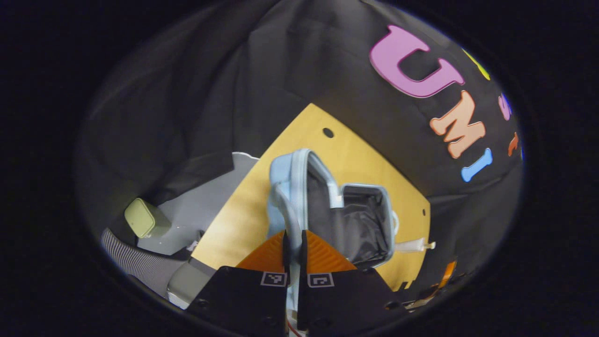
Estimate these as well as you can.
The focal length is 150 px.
depth to the spot at pixel column 242, row 224 = 30 centimeters.
distance camera to the spot at pixel column 274, row 155 = 43 centimeters.
lens-to-spot at pixel column 356, row 274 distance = 6 centimeters.
farther target (the spot at pixel column 197, row 97, the spot at pixel column 392, row 172) = The spot at pixel column 392, row 172.
3D dist the spot at pixel column 197, row 97 to the spot at pixel column 274, row 155 = 42 centimeters.
the spot at pixel column 385, row 270 camera depth = 39 centimeters.
depth to the spot at pixel column 346, row 95 = 51 centimeters.
est. distance the spot at pixel column 385, row 270 to the spot at pixel column 242, row 224 = 56 centimeters.
